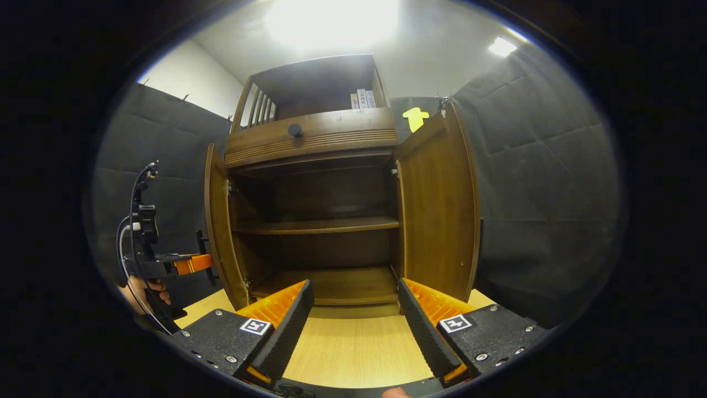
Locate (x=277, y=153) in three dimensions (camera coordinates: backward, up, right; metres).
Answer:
(-0.484, 0.170, -0.234)

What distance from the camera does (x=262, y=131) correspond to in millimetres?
490

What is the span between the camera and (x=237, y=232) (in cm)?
50.1

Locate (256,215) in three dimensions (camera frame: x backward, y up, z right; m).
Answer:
(-0.668, -0.057, -0.415)

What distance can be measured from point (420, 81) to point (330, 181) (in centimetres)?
145.4

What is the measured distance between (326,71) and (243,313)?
0.969 m

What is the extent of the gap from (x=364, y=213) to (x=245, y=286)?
64.1 cm

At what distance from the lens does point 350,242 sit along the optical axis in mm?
891

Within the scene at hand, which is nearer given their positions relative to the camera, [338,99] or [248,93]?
[248,93]

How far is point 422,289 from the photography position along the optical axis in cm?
11.5

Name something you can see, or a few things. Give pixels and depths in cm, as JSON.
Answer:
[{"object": "shoe cabinet", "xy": [312, 135], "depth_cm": 48.8}]

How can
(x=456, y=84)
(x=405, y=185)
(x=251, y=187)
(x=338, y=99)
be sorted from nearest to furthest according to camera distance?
(x=405, y=185) → (x=251, y=187) → (x=338, y=99) → (x=456, y=84)

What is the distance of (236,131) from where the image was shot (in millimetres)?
495

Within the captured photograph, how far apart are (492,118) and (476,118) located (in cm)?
14.4

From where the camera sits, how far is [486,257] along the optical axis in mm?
708

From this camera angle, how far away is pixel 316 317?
0.534 m

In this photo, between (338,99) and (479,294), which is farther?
(338,99)

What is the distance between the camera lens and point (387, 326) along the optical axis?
0.456m
